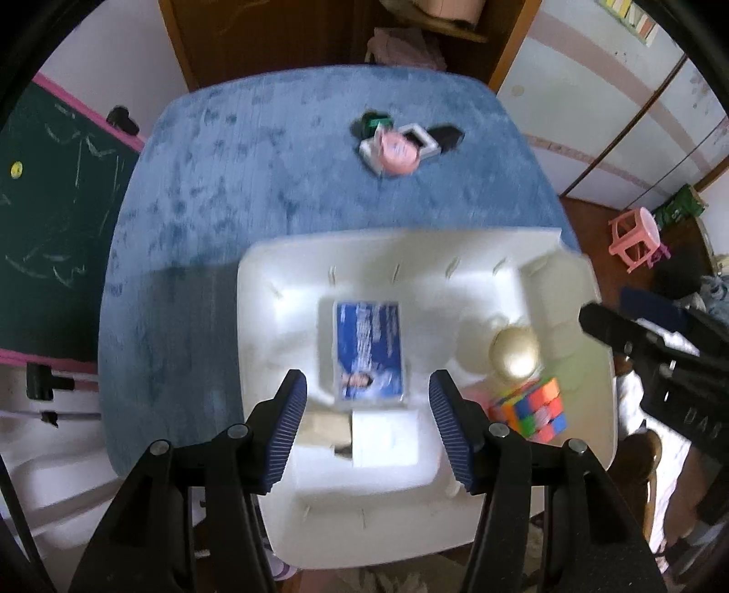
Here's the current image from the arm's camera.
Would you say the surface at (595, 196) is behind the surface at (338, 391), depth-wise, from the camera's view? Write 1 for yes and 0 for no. 1
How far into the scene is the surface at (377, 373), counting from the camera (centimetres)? about 21.4 cm
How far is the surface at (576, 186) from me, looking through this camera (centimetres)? about 107.8 cm
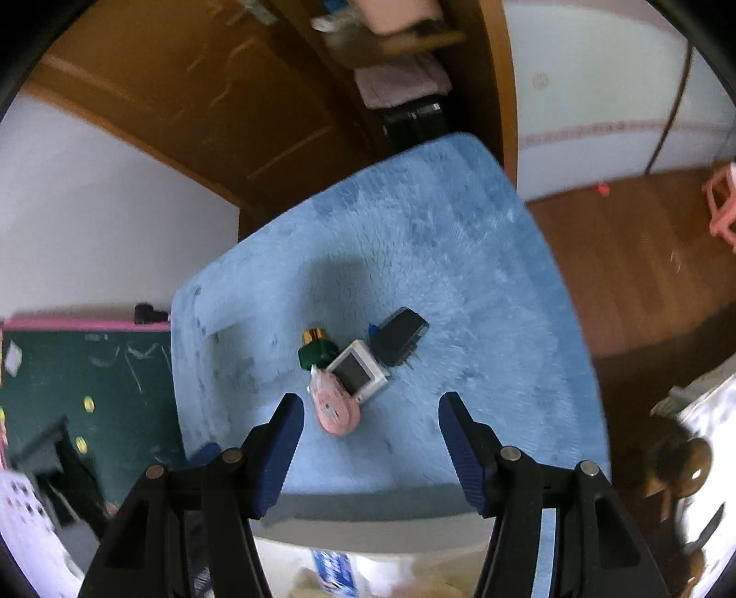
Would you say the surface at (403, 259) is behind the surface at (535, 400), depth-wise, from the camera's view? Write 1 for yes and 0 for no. 1
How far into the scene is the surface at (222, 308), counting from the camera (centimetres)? about 41.4 cm
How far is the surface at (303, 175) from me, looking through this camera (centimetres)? about 128.1 cm
